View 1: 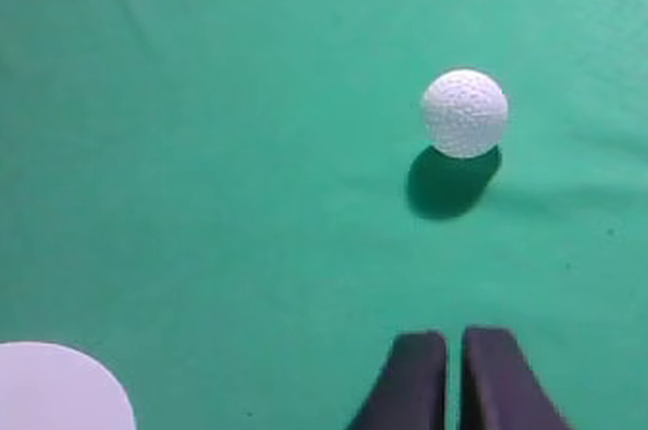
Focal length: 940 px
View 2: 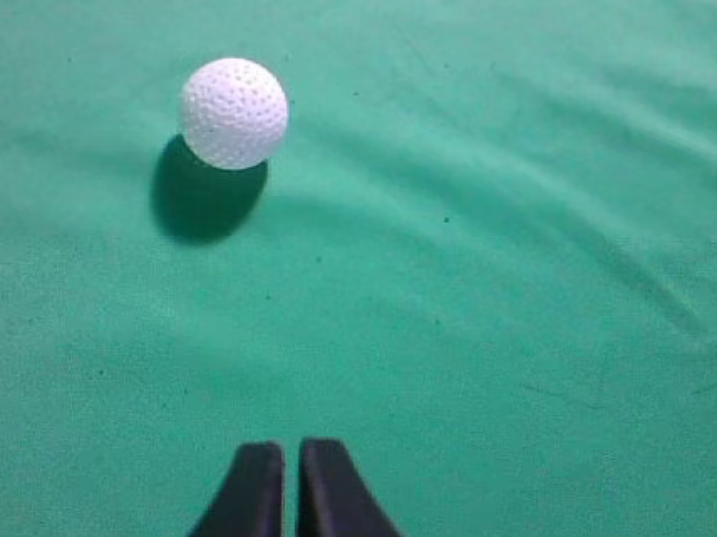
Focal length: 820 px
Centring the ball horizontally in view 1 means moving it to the left.
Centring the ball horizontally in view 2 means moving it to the right.
